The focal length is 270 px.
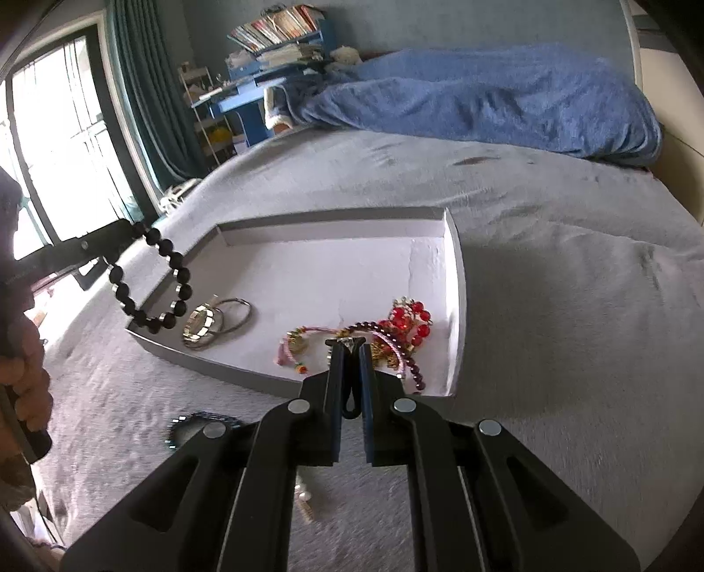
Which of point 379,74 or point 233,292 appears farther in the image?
point 379,74

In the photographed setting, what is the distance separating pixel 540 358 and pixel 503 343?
0.103ft

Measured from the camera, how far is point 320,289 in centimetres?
24.3

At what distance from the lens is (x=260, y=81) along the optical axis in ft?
3.550

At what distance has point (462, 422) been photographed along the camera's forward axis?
137 millimetres

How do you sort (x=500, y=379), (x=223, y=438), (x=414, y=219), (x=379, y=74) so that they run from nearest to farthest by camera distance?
(x=223, y=438) → (x=500, y=379) → (x=414, y=219) → (x=379, y=74)

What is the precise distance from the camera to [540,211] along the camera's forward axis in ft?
0.940

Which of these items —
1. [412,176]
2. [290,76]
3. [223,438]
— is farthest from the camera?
[290,76]

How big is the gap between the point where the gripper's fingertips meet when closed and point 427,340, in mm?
75

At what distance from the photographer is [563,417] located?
0.377ft

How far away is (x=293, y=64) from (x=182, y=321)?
4.070 ft

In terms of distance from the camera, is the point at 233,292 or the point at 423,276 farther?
the point at 233,292

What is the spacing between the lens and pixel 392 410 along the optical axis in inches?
2.97

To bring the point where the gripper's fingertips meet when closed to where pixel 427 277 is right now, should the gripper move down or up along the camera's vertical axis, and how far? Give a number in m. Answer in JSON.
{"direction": "up", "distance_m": 0.046}

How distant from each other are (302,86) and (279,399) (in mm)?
1112

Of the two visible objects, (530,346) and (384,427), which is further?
(530,346)

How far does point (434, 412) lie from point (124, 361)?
318mm

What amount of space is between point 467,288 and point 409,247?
0.241 feet

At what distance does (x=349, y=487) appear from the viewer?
0.121m

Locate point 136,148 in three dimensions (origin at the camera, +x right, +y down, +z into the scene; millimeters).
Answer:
(-1501, -998, 1277)

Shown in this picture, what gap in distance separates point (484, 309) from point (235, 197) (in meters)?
0.501

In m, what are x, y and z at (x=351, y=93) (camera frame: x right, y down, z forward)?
(0.011, -0.670, 0.752)

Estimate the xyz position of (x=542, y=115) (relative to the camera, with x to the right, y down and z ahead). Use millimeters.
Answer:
(548, -490, 499)

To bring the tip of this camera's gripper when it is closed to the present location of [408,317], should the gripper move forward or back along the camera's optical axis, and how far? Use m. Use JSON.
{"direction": "forward", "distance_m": 0.052}

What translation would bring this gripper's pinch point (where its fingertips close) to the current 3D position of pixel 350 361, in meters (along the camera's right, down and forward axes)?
(0.000, -0.004, -0.011)

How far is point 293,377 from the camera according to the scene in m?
0.181

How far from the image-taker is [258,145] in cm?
70.8
